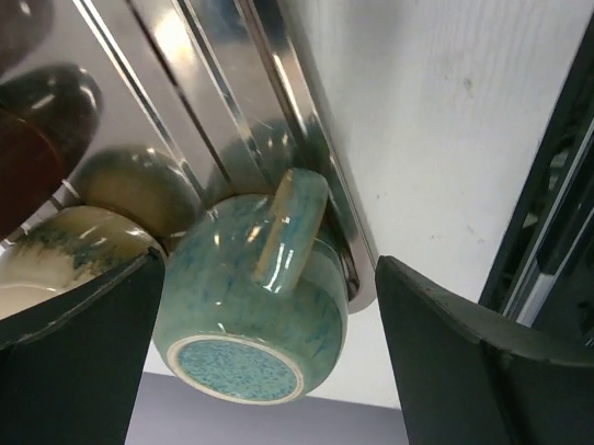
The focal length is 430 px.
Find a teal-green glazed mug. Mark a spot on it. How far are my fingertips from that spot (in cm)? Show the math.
Where the fingertips would meet: at (267, 264), depth: about 14.9 cm
Teal-green glazed mug: at (251, 327), depth: about 18.8 cm
Ahead = object depth - fingertip depth = 18.8 - 14.9 = 3.9 cm
Right of the fingertips: about -0.8 cm
Down from the fingertips: about 3.2 cm
Straight-line distance = sqrt(ahead^2 + right^2 + down^2) = sqrt(3.9^2 + (-0.8)^2 + 3.2^2) = 5.1 cm
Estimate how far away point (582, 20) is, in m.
0.16
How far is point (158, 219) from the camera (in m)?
0.28
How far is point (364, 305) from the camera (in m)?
0.28
